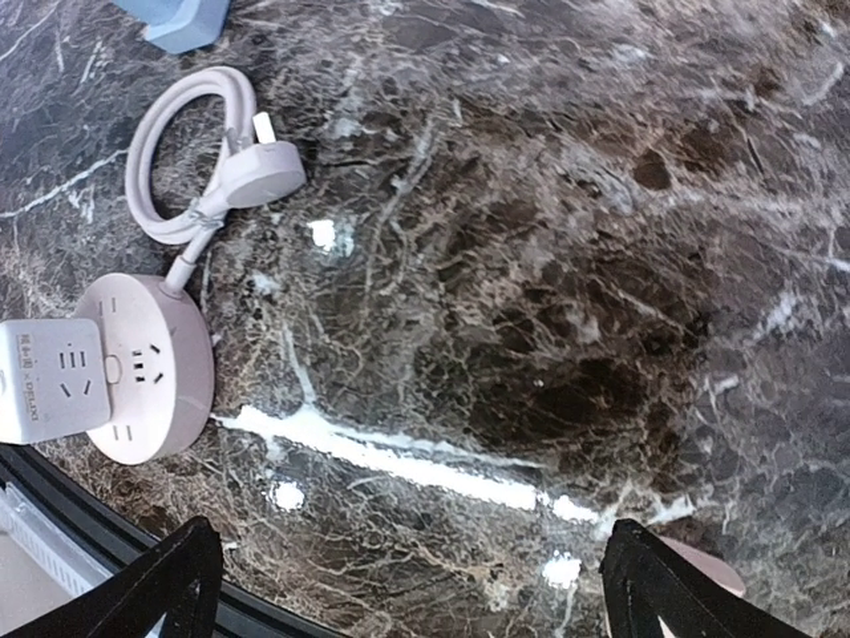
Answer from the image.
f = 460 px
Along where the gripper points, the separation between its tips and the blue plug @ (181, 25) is 0.183 m.
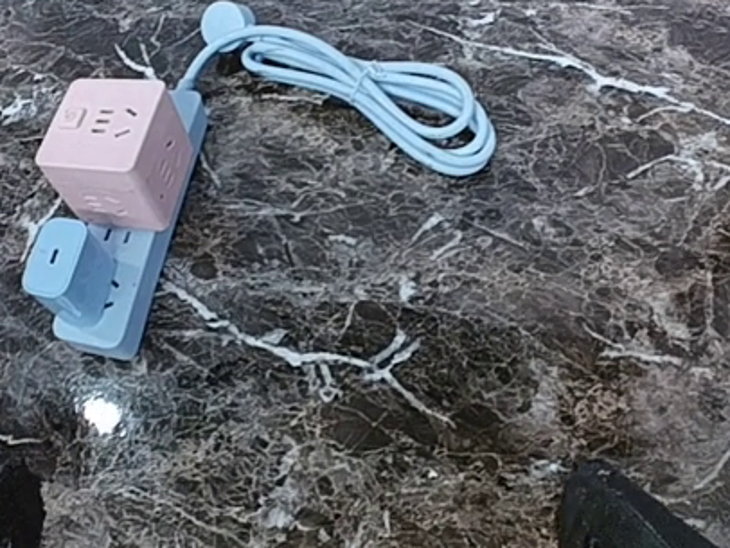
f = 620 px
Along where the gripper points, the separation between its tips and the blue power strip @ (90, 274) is 0.185 m.
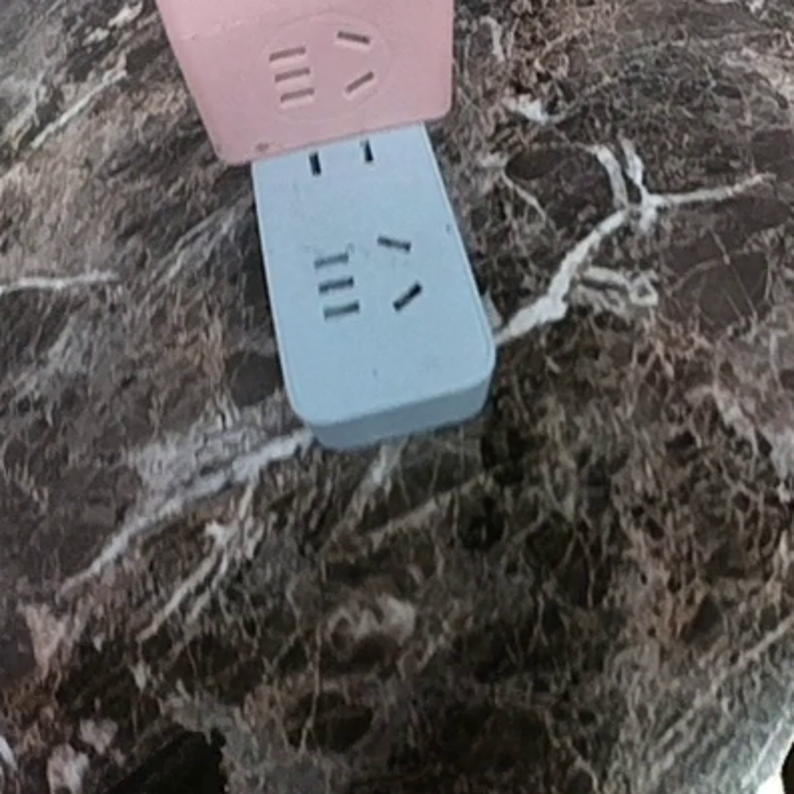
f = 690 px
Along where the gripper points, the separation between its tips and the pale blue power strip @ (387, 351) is 0.070 m.
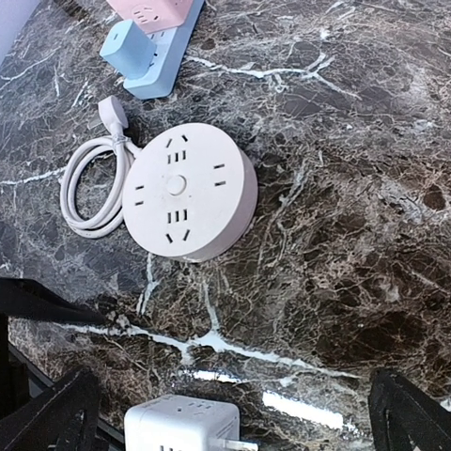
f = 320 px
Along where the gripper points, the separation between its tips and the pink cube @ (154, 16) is 0.257 m.
